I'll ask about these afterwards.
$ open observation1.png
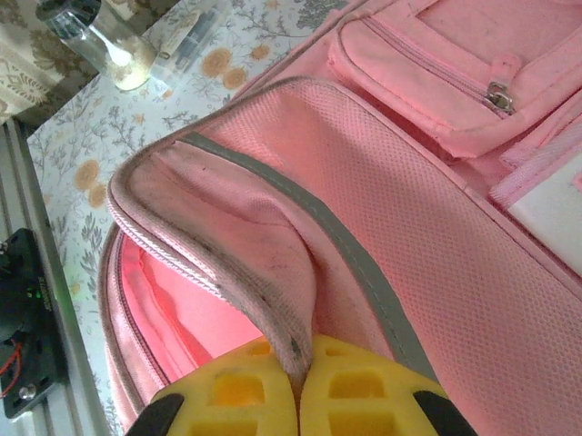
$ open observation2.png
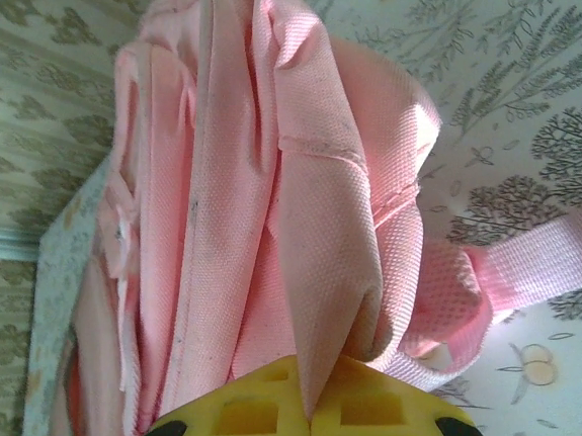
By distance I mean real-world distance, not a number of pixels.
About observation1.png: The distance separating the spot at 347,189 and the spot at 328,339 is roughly 5 inches.
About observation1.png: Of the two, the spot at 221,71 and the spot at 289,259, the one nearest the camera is the spot at 289,259.
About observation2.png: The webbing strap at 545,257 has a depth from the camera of 6 inches.
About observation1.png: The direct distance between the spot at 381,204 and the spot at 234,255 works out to 4 inches.
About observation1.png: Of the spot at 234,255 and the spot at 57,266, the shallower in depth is the spot at 234,255.
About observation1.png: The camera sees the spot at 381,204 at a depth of 8 inches.
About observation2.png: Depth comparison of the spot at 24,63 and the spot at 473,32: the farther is the spot at 24,63.
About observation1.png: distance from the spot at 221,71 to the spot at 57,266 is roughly 11 inches
